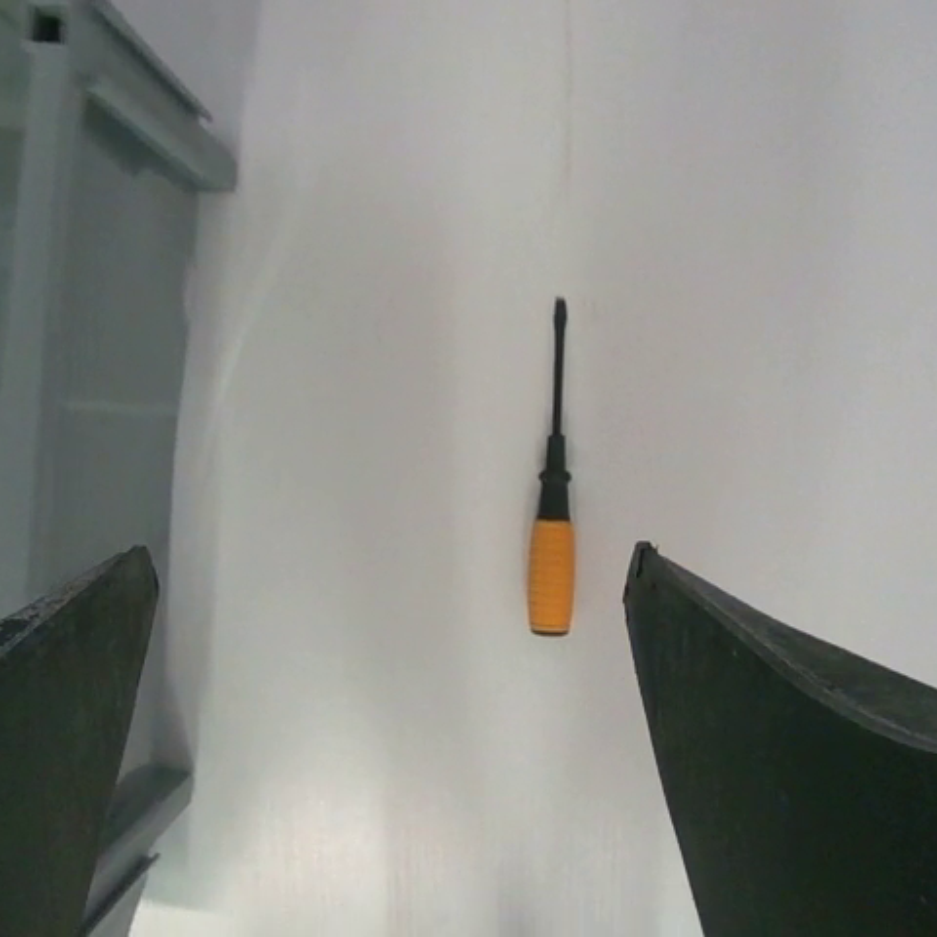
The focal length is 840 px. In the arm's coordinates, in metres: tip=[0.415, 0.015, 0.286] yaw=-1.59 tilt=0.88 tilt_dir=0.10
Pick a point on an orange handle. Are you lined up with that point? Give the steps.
Orange handle: at (553, 531)
Where the gripper would land if it went straight down: (469, 491)
Error right in the image ≈ 0.040 m
Error up in the image ≈ -0.018 m
Image right, in the arm's axes = (cos(yaw), sin(yaw)) = (cos(-1.59), sin(-1.59)) = (-0.019, -1.000)
Image up, in the arm's axes = (-sin(yaw), cos(yaw)) = (1.000, -0.019)
Move = error right × image right + error up × image up = 0.040 × (-0.019, -1.000) + (-0.018) × (1.000, -0.019) = (-0.019, -0.040) m
New position = tip + move = (0.415, 0.015) + (-0.019, -0.040) = (0.396, -0.025) m
Distance to move = √((-0.019)² + (-0.040)²) = 0.044 m
Lined up (within 0.02 m)? 0.044 ≥ 0.02, so no
